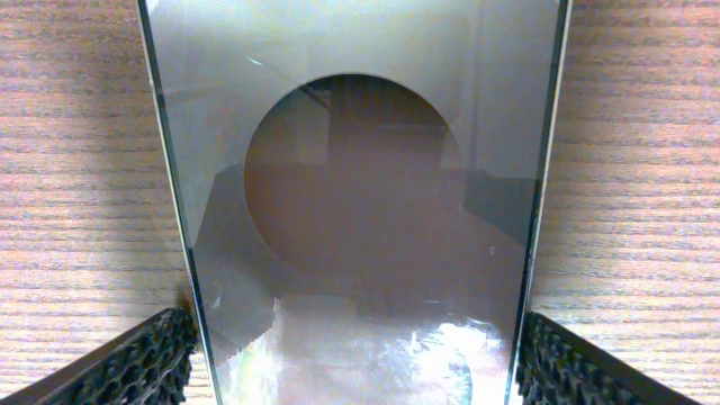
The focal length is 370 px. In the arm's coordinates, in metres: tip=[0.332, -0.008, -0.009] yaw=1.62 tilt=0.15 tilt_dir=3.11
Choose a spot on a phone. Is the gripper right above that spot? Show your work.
Phone: at (360, 203)
Where the gripper would land: (359, 332)
Error right in the picture ≈ 0.000 m
Error up in the picture ≈ 0.038 m
Picture right, in the arm's axes = (cos(yaw), sin(yaw)) = (cos(1.62), sin(1.62)) = (-0.049, 0.999)
Picture up, in the arm's axes = (-sin(yaw), cos(yaw)) = (-0.999, -0.049)
Move = error right × picture right + error up × picture up = 0.000 × (-0.049, 0.999) + 0.038 × (-0.999, -0.049) = (-0.038, -0.002) m
Goal = tip + move = (0.332, -0.008) + (-0.038, -0.002) = (0.294, -0.010) m
Distance to move = √((-0.038)² + (-0.002)²) = 0.038 m
Lined up (within 0.02 m)? 0.038 ≥ 0.02, so no
